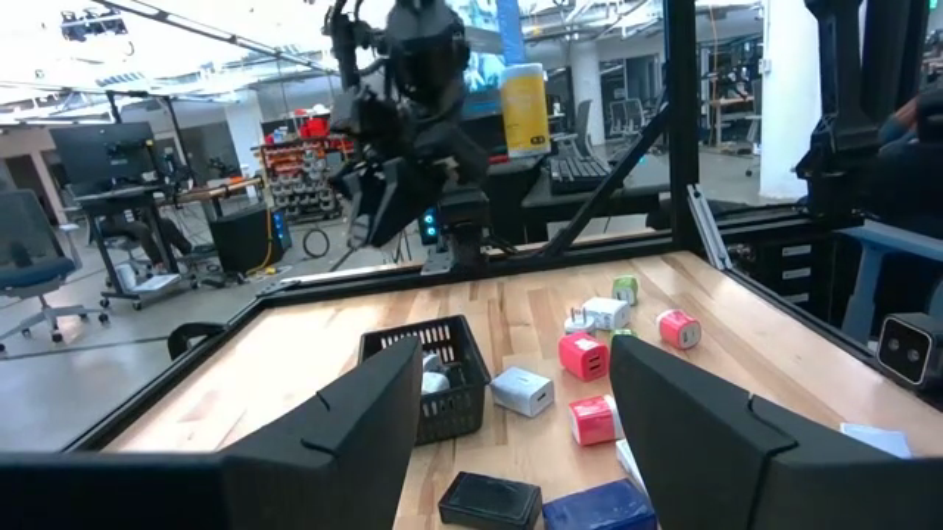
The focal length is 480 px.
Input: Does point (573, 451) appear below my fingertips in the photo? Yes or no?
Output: yes
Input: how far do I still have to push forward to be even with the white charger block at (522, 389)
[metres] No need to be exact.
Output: 0.26 metres
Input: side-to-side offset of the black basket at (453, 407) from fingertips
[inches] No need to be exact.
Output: 1 inch to the left
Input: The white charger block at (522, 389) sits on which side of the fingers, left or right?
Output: right
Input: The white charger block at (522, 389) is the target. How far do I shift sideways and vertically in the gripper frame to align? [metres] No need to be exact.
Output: 0.03 metres to the right and 0.19 metres down
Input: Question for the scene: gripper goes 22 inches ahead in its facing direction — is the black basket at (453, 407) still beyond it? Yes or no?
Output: no
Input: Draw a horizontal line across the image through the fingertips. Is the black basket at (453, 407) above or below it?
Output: below
